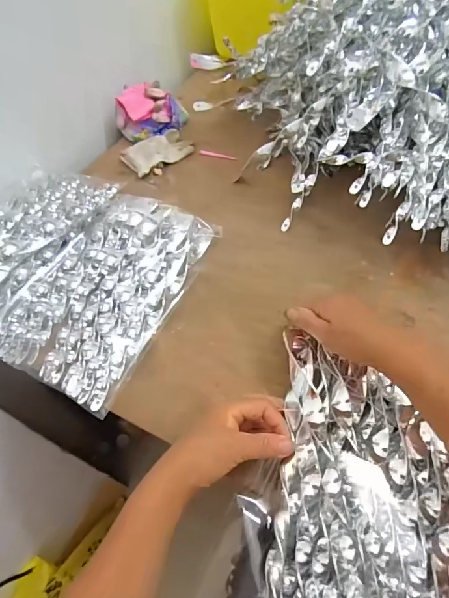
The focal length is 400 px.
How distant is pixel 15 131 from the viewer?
0.696 meters

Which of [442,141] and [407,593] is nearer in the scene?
[407,593]

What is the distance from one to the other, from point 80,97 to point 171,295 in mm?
504

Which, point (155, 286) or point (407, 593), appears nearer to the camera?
point (407, 593)

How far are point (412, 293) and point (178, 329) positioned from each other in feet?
1.010

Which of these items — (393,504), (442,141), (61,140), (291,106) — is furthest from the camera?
(61,140)

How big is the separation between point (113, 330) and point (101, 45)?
0.614m

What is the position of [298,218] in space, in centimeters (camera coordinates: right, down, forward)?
(11.3, -12.3, 59.8)

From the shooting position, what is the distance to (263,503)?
37.6cm

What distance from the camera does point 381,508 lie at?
0.339 metres

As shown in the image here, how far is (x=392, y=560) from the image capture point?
0.319 metres

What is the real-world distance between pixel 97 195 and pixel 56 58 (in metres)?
0.312

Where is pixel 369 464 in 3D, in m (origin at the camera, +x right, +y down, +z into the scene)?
(0.134, 0.153, 0.363)

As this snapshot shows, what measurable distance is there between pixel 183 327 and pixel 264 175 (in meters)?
0.335

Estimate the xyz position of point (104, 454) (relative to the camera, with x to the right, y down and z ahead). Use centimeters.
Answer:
(-35.7, 46.3, 120.8)

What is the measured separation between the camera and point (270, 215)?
24.60 inches

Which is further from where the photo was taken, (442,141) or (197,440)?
(442,141)

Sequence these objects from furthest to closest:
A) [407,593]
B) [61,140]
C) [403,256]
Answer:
[61,140]
[403,256]
[407,593]

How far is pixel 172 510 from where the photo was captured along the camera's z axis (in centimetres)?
33.4

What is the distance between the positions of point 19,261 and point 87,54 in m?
0.475

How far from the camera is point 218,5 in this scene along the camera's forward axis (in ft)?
2.877

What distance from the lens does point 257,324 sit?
51.0cm

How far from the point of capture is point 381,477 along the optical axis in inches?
13.94
